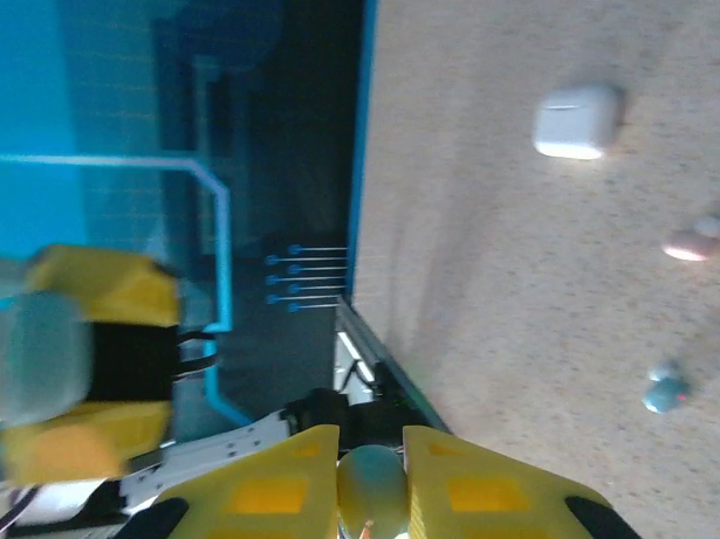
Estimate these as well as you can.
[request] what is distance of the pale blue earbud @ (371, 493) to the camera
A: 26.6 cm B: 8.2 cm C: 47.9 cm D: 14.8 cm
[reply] B
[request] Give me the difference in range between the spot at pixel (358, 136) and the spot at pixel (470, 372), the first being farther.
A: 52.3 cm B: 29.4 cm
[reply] B
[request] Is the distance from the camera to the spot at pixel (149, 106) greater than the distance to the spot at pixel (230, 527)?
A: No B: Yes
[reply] B
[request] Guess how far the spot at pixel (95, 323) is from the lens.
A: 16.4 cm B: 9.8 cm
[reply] A
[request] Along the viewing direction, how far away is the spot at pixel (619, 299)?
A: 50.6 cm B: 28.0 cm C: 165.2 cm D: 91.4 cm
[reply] B
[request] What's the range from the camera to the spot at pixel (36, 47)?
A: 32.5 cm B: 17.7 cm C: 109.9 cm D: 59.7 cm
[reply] D
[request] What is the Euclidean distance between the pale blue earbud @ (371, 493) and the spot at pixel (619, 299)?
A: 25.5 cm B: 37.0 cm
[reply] A
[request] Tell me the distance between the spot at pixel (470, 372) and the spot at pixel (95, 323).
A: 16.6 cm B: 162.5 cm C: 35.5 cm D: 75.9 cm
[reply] C
